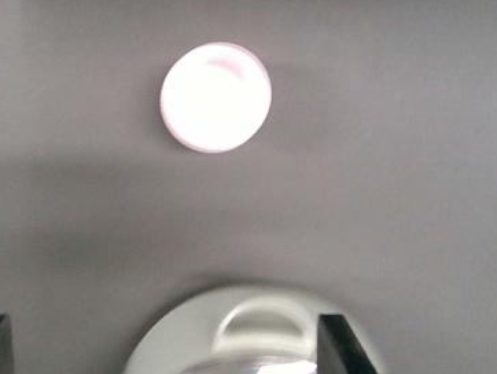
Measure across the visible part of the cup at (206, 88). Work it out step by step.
Real span ≈ 8.9 cm
Endpoints: (178, 60), (253, 135)
Apparent span = sqrt((253 - 178)^2 + (135 - 60)^2) = 106 px
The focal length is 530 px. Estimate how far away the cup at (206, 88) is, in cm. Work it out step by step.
Distance = focal length * real span / apparent span = 530 * 8.9 / 106 = 44.5 cm
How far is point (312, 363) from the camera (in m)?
0.375
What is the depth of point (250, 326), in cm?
39.8
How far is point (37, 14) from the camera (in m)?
0.469
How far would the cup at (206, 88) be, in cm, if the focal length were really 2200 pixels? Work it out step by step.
Distance = focal length * real span / apparent span = 2200 * 8.9 / 106 = 184.7 cm
